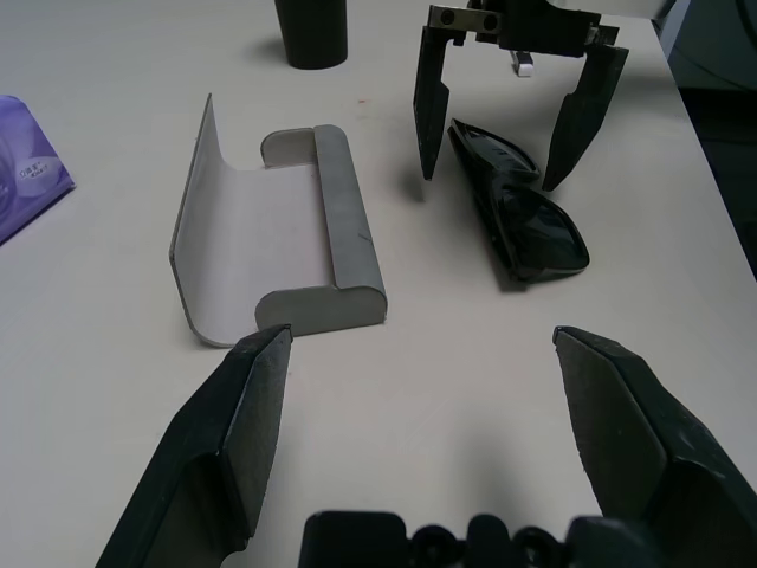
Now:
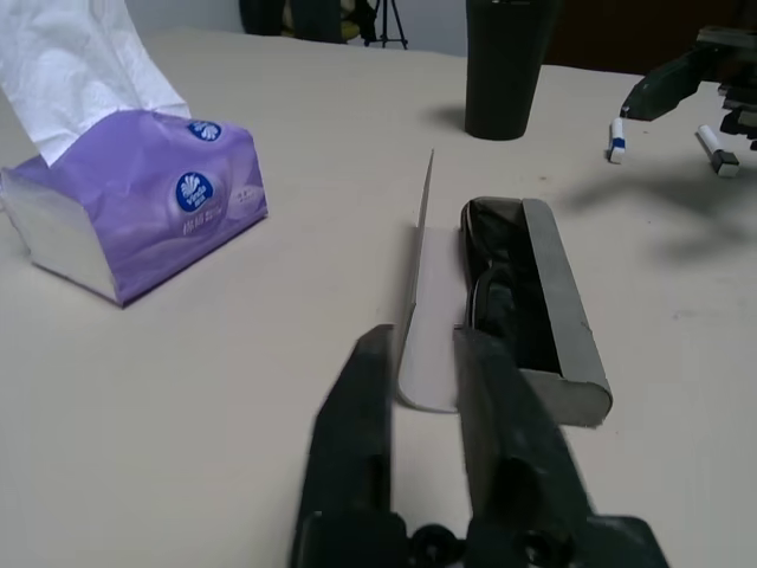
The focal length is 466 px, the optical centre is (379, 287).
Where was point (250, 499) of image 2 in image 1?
[54, 462]
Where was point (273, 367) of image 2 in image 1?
[80, 336]
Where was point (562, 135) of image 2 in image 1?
[384, 54]
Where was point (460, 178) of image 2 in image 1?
[279, 113]
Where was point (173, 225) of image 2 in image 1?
out of view
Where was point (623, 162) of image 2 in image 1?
hidden
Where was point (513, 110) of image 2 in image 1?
[328, 35]
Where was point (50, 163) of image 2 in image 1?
out of view
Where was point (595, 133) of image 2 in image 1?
[415, 47]
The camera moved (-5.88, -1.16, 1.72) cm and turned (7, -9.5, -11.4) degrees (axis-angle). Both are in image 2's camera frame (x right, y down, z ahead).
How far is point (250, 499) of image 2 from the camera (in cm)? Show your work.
Match in image 1: (54, 462)
Lens distortion: small
Corrected for the turn = (54, 462) rotated by (-7, 9.5, 11.4) degrees = (116, 450)
Disparity in x = 116 - 250 = -134 px
Pixels from centre = 116 - 379 = -263 px
Depth = (focal length * move right - pixels from centre * move ahead) / disparity = (466 * (-5.88) - (-263) * 1.72) / (-134) = (-2740.08 - (-452.36)) / (-134) = -2287.72 / (-134) = 17.1 cm
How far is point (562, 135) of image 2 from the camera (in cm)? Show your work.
Match in image 1: (384, 54)
Lens distortion: small
Corrected for the turn = (384, 54) rotated by (-7, 9.5, 11.4) degrees = (499, 130)
Disparity in x = 499 - 562 = -63 px
Pixels from centre = 499 - 379 = 120 px
Depth = (focal length * move right - pixels from centre * move ahead) / disparity = (466 * (-5.88) - 120 * 1.72) / (-63) = (-2740.08 - 206.4) / (-63) = -2946.48 / (-63) = 46.8 cm
